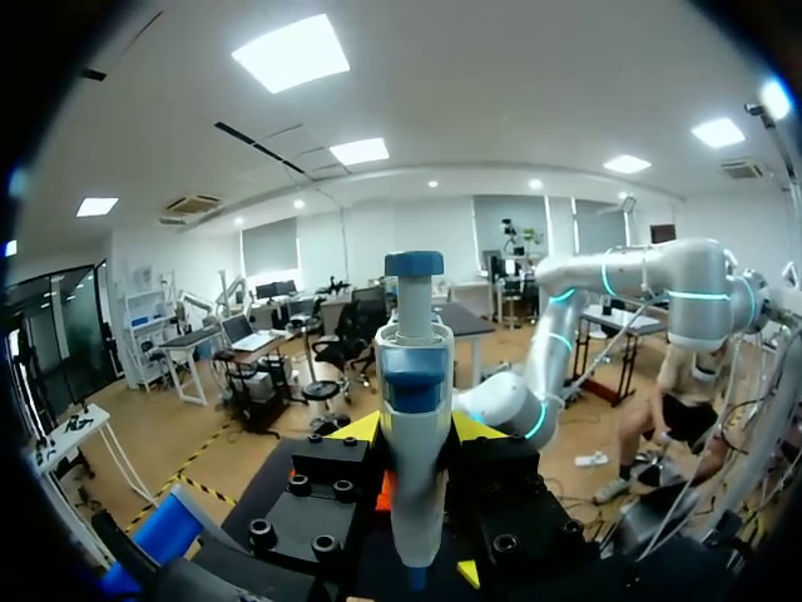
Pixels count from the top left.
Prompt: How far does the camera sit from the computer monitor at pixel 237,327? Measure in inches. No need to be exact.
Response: 78 inches

